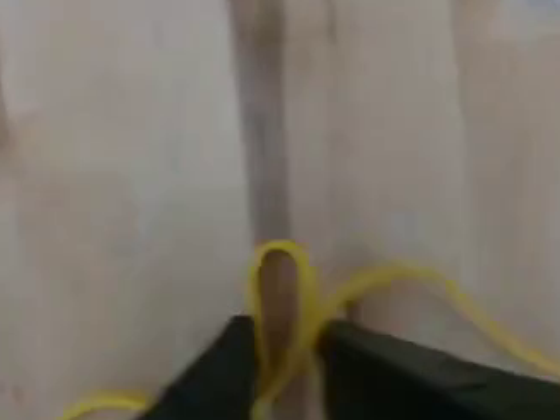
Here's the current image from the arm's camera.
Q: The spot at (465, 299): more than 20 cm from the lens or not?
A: no
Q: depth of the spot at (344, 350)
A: The spot at (344, 350) sits about 8.2 cm away.
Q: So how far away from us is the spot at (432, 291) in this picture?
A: 9.2 cm from the camera.
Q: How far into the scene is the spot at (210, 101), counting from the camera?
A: Close to 8.9 cm.
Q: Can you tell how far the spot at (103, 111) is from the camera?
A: Roughly 8.7 cm.
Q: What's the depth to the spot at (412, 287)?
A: It's about 9.2 cm away.
